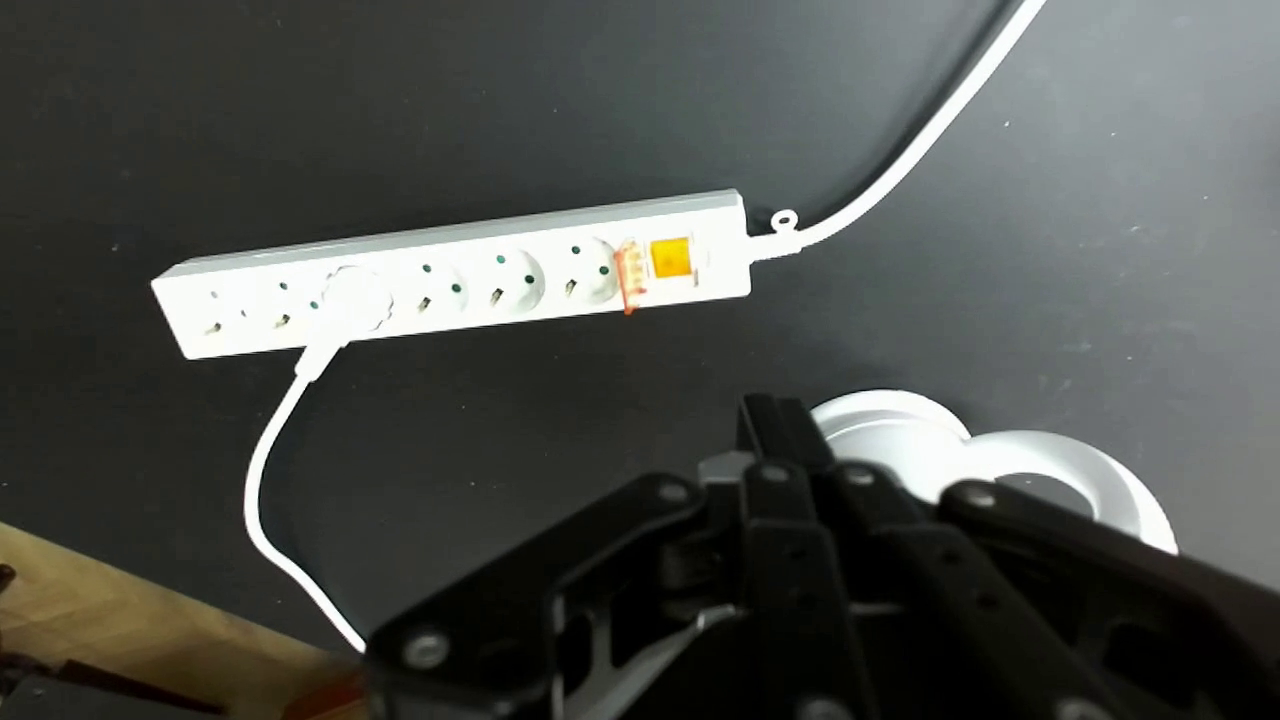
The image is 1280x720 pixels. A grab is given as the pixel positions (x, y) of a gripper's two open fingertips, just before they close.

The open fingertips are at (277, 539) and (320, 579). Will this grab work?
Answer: No

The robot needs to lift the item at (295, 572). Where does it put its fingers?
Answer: [[286, 587], [323, 546]]

